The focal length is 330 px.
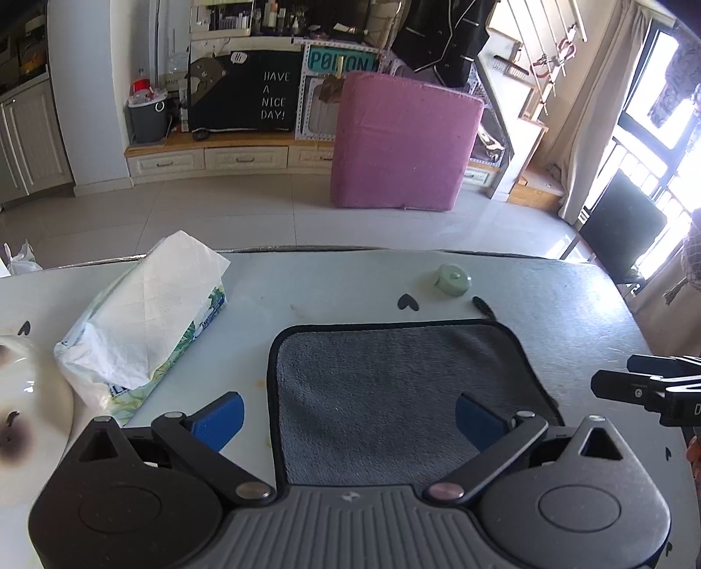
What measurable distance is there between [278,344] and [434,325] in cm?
17.7

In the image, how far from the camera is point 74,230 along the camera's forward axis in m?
1.290

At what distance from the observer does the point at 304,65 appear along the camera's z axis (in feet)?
4.074

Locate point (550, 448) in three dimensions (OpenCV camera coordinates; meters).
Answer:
(0.063, 0.040, 0.082)

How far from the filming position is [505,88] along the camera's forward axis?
1.398m

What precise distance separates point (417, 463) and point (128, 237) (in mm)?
1663

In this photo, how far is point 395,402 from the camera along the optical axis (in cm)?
30.4

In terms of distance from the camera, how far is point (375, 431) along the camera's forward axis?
28.4 centimetres

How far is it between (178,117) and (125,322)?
1889mm

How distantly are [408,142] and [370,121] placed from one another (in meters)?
0.236

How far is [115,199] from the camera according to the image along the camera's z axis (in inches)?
57.52

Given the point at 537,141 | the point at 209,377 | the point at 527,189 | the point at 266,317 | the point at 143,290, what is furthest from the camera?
the point at 527,189

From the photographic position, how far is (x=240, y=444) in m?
0.263

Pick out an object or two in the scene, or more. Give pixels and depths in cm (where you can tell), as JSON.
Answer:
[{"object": "tissue pack", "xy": [145, 324], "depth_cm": 24.6}, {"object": "white bowl", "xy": [31, 394]}, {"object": "green round case", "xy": [453, 280], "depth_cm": 41.2}, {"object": "table", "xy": [332, 280], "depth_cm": 39.1}]

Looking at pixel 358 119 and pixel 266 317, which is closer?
pixel 266 317

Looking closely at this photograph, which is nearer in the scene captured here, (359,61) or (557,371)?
(557,371)

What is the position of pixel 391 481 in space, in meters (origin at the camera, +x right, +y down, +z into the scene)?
(0.035, 0.136, 0.250)

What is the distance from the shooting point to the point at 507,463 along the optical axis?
70 millimetres
